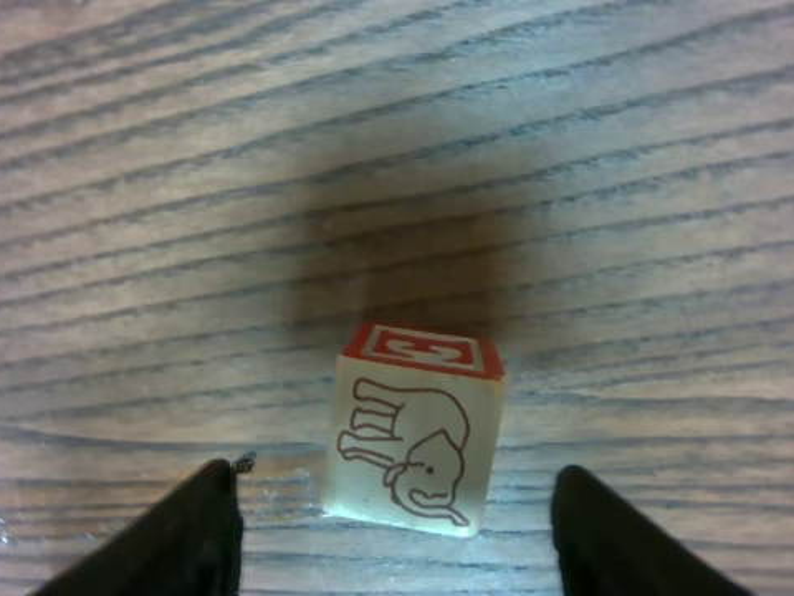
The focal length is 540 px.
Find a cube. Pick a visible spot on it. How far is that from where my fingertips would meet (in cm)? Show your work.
Where the fingertips would meet: pixel (409, 493), depth ≈ 9.5 cm
Cube: pixel (420, 383), depth ≈ 9.3 cm
Ahead = object depth - fingertip depth = 9.3 - 9.5 = -0.2 cm
Right of the fingertips ≈ 0.2 cm
Down from the fingertips ≈ -2.0 cm
Straight-line distance = √(ahead² + right² + down²) = √((-0.2)² + 0.2² + (-2.0)²) = 2.0 cm
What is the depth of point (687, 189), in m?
0.111
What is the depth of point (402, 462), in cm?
9.5
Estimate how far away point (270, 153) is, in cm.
11.6
